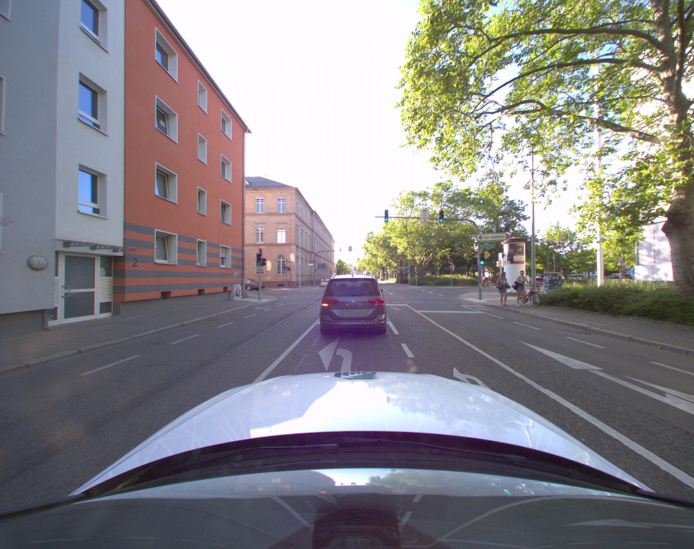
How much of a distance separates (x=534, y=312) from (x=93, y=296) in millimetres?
16394

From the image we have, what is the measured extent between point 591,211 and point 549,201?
2478 millimetres

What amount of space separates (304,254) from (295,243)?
19.0ft

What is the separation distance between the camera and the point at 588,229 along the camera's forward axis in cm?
1286

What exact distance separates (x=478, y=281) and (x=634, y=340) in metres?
34.3

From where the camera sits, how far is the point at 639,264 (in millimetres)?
20368

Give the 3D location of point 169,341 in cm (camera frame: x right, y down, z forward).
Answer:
(-455, 170, 649)

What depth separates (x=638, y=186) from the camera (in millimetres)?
9257

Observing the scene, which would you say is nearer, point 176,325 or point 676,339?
point 676,339

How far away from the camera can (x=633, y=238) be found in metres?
10.9

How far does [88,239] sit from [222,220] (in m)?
9.00

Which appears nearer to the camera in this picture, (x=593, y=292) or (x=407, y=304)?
(x=593, y=292)

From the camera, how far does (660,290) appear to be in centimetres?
867

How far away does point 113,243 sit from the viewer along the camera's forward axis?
8.88 metres

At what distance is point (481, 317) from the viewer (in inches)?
393

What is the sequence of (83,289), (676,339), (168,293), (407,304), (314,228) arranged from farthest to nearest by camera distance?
(314,228)
(407,304)
(168,293)
(83,289)
(676,339)

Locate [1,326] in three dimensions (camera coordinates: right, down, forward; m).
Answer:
(-8.27, 1.26, 6.13)

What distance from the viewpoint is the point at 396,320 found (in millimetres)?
9120

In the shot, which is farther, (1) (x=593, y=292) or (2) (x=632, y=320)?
(1) (x=593, y=292)

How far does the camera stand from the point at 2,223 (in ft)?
20.0

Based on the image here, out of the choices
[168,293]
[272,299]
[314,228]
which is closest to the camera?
[168,293]

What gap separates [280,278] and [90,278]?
27.1m

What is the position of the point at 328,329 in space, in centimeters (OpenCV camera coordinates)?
(-57, 134, 622)
